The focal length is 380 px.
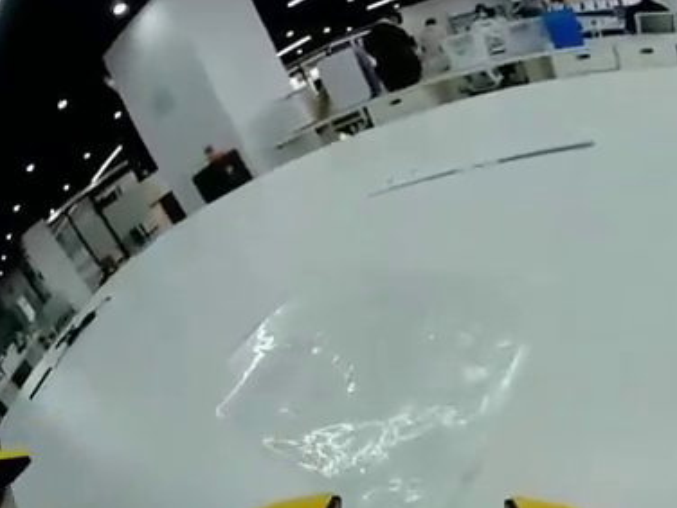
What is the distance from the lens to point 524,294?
21.4 centimetres

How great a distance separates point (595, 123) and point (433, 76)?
2033 millimetres

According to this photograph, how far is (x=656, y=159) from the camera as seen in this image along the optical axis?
0.280m

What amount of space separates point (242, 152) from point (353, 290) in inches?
95.62

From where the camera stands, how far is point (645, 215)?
21.9cm

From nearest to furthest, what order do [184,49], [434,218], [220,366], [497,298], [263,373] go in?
[497,298], [263,373], [220,366], [434,218], [184,49]

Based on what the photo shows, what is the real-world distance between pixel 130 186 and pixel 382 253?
5934 mm

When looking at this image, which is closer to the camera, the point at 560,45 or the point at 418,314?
the point at 418,314

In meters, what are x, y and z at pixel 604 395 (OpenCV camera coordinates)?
(0.115, 0.060, 0.130)

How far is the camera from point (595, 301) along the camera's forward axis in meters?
0.179

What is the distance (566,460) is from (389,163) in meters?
0.584

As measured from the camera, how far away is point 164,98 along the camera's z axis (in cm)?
249.5

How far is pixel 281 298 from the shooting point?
1.224ft

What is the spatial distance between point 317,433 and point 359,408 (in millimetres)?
28

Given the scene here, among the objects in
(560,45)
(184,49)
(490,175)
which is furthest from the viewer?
(184,49)

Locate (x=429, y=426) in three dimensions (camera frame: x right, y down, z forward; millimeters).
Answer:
(42, 83, 168)

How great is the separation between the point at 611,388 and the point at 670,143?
35.4 centimetres

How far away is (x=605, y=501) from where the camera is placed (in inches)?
3.62

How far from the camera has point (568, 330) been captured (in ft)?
0.566

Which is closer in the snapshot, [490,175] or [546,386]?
[546,386]

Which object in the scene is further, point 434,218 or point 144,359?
point 144,359

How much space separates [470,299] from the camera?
0.770 ft

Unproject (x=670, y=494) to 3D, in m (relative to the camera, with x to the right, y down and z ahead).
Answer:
(0.116, 0.084, 0.077)
